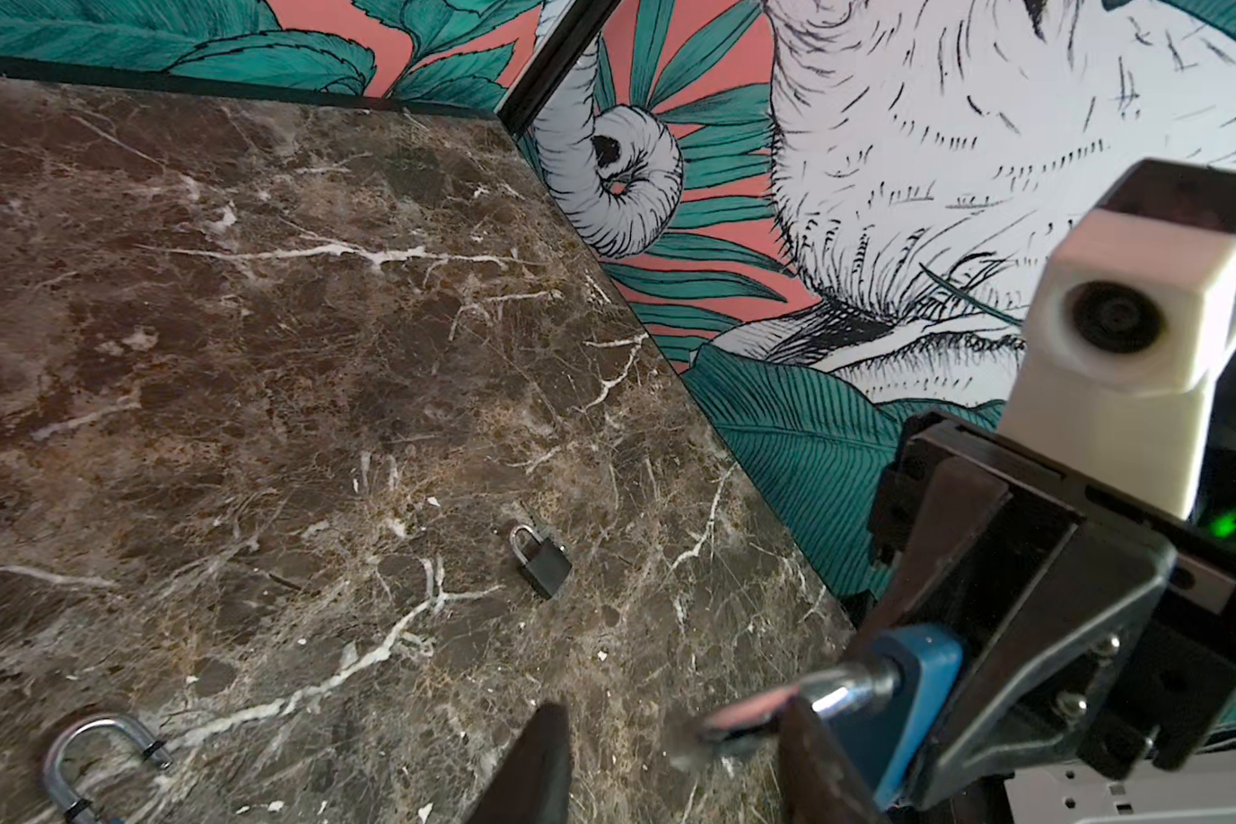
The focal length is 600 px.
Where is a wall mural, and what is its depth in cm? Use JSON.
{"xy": [896, 57], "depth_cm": 59.6}
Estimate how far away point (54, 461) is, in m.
0.275
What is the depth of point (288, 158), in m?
0.460
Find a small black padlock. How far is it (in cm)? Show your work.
Pixel: (543, 563)
Edge pixels: (512, 531), (564, 582)
Span in pixels = sqrt((564 - 512)**2 + (582 - 531)**2) = 73 px
True span ~ 5.0 cm
Depth = focal length * true span / span in pixels = 600 * 5.0 / 73 = 41.1 cm
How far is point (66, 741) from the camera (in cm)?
23.3
